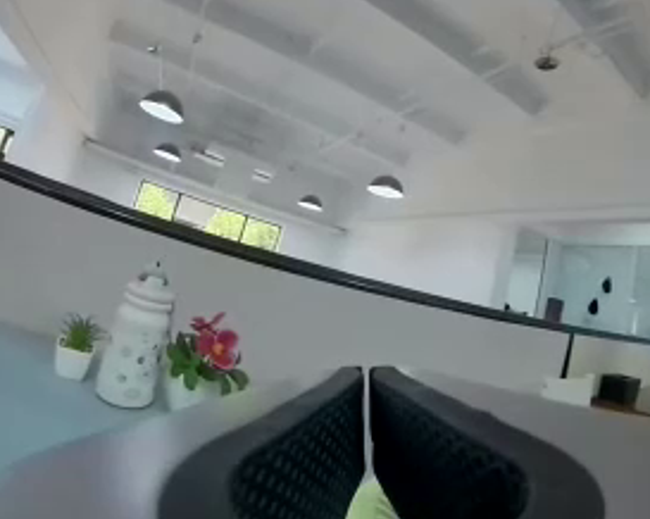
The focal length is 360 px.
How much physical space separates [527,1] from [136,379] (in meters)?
3.483

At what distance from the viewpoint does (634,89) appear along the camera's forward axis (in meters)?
2.386

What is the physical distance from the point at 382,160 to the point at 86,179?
471.1 cm

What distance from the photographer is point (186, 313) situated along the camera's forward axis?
64.7 centimetres

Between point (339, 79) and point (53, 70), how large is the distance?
3.350 m

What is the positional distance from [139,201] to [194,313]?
211.85 inches

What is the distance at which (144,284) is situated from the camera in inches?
18.23

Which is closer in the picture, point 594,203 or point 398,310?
point 398,310

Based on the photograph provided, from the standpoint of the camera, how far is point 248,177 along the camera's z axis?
572.9cm

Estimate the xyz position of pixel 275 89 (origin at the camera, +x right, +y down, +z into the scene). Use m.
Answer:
(-0.741, -2.374, 4.664)

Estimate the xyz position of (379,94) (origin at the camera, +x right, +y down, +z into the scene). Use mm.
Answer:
(688, -2107, 4208)

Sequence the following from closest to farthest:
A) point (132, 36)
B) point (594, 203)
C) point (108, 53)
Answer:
point (594, 203) < point (132, 36) < point (108, 53)

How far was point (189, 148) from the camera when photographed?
5420mm

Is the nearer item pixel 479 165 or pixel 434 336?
pixel 434 336

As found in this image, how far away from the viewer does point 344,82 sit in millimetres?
4007

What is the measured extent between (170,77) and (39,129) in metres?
1.968

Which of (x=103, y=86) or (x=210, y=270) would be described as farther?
(x=103, y=86)

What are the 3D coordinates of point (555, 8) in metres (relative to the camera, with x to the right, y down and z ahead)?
(1.786, -1.887, 1.999)

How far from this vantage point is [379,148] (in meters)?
5.474

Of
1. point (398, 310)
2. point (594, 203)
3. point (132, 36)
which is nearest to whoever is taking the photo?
point (398, 310)

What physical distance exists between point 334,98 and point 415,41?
1583mm

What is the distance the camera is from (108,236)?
0.578 metres

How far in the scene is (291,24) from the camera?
137.30 inches
